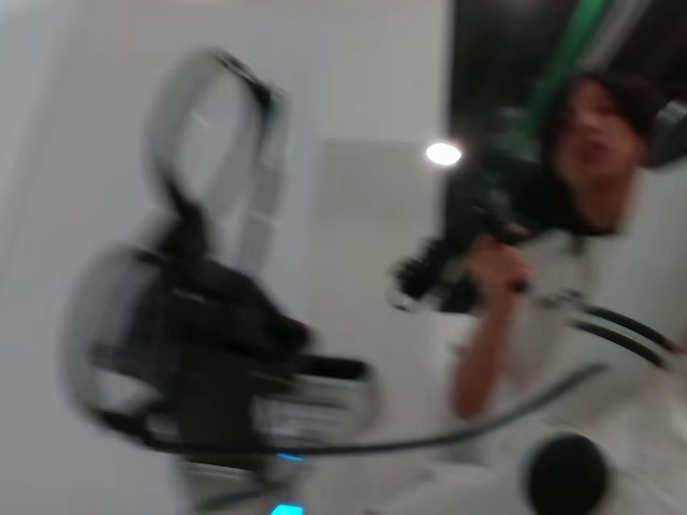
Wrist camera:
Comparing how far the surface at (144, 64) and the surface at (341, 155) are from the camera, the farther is the surface at (341, 155).
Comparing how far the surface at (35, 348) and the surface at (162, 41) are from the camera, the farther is the surface at (162, 41).
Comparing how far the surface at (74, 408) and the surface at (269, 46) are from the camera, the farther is the surface at (269, 46).
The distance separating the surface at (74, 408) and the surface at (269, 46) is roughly 59 centimetres.
